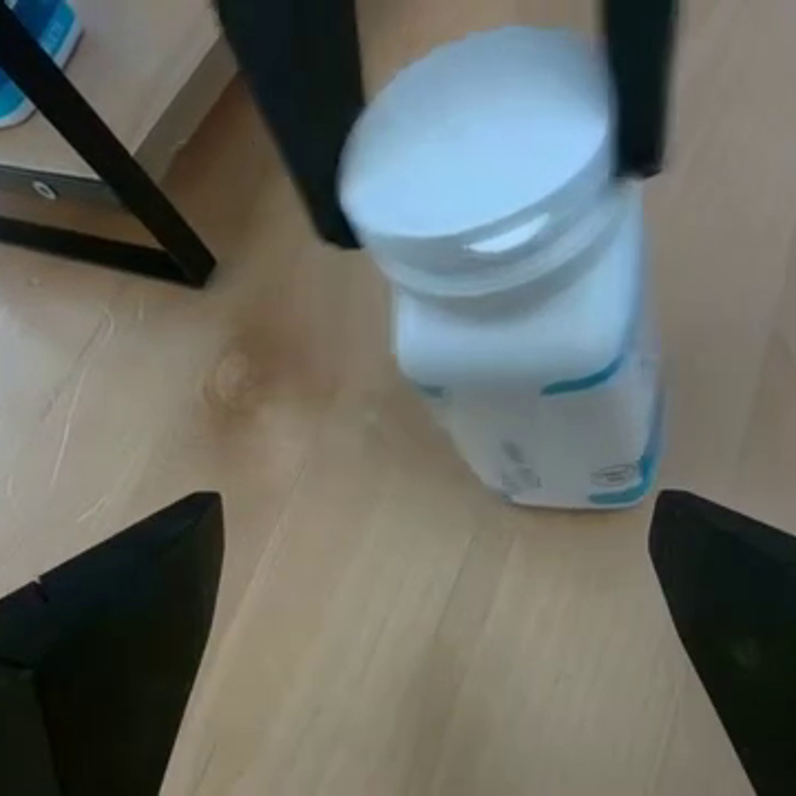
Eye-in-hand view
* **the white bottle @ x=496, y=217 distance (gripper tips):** 4.7 cm
